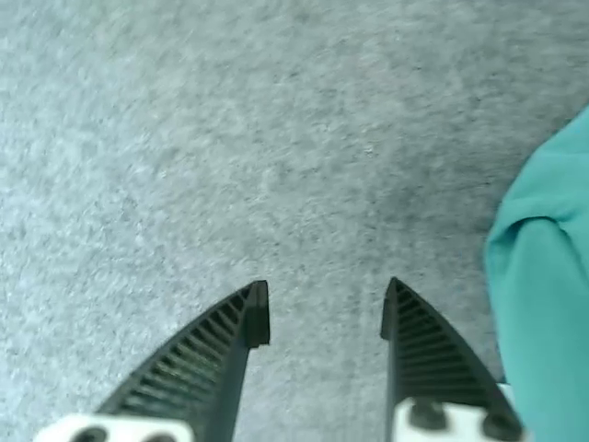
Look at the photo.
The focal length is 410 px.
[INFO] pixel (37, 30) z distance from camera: 29 centimetres
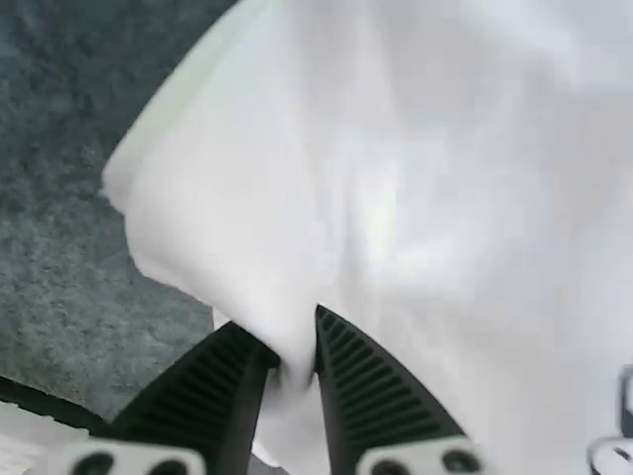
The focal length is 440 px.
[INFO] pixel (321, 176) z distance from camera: 13 centimetres
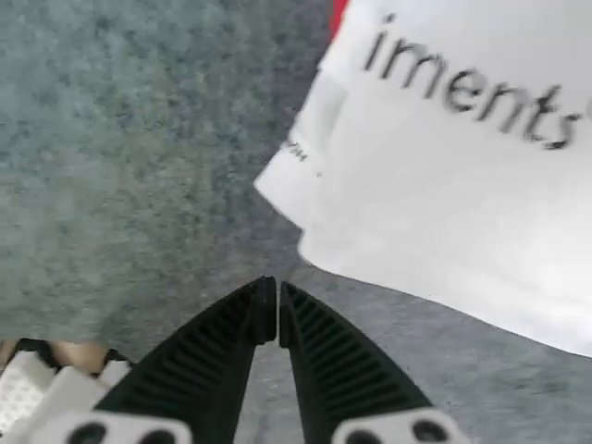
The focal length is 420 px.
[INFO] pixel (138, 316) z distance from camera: 24 centimetres
